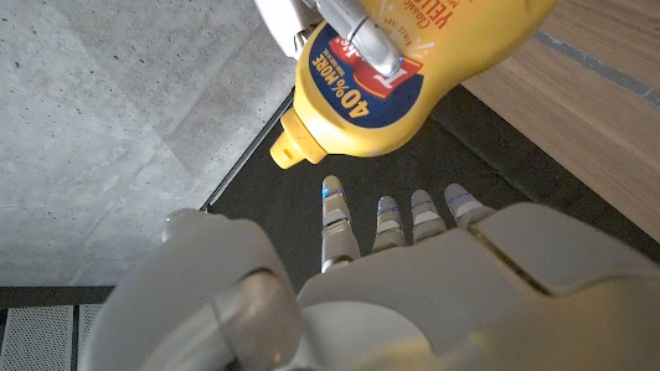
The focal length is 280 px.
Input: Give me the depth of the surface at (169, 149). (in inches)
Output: The surface at (169, 149) sits about 38.6 in away.
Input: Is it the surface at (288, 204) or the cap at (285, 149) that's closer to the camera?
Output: The cap at (285, 149) is closest.
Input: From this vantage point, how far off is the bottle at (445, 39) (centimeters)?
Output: Roughly 16.3 cm from the viewpoint.
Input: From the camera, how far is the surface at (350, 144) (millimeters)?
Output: The surface at (350, 144) sits about 177 mm away.
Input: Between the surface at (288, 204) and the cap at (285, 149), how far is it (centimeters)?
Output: 63.9 cm
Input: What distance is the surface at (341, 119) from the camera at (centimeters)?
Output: 17.4 cm.
